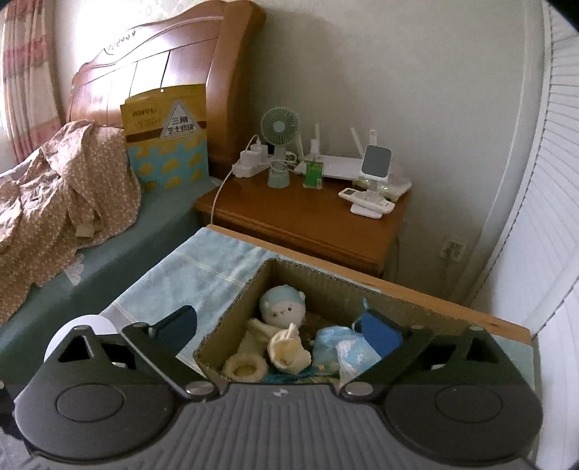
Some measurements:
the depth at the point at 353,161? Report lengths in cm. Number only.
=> 74
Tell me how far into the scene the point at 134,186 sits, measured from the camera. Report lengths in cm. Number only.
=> 67
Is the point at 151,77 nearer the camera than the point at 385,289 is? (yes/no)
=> no
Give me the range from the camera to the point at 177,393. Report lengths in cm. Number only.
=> 5
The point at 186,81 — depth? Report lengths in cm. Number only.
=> 75
